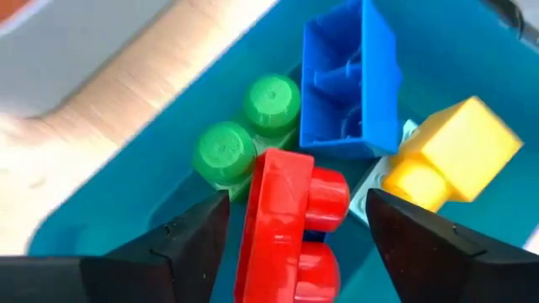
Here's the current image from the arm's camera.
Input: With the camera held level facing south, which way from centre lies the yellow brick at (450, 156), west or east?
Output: West.
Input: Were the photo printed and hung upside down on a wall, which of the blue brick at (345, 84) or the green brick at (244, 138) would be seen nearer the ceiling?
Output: The green brick.
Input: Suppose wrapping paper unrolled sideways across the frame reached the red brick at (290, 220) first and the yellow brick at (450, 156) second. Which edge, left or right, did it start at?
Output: Left.
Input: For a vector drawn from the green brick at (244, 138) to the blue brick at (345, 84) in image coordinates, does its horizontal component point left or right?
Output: Right.
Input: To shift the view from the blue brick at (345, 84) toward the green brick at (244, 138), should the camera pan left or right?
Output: Left.
